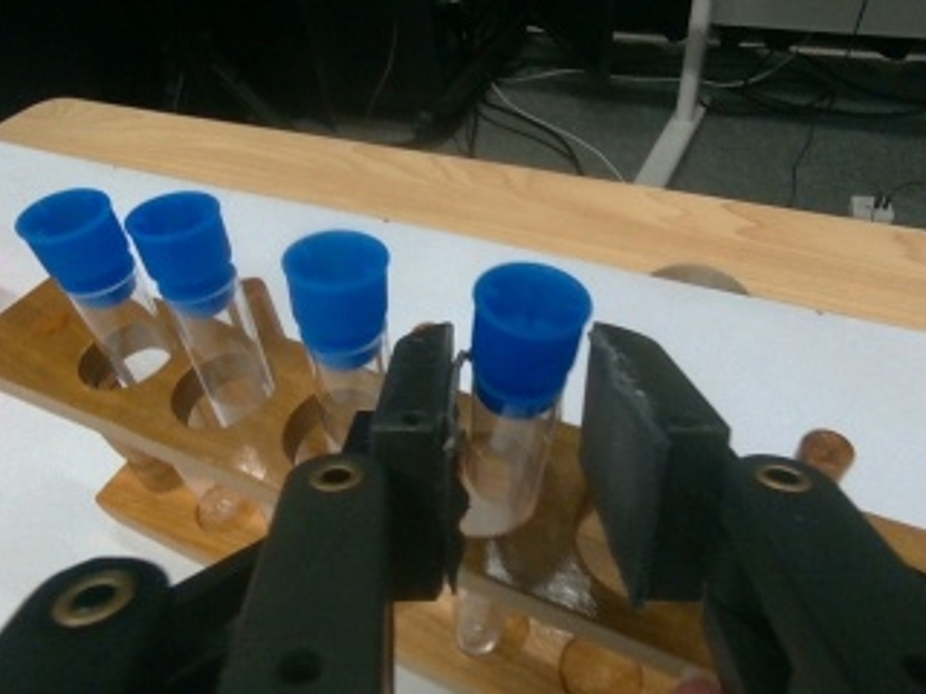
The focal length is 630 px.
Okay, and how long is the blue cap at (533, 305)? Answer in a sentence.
The true length of the blue cap at (533, 305), not its pixel size, is 0.7 inches.
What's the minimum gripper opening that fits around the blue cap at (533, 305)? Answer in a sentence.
The true width of the blue cap at (533, 305) is 0.5 inches.
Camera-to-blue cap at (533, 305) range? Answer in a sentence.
The estimated depth of the blue cap at (533, 305) from the camera is 3.0 inches.
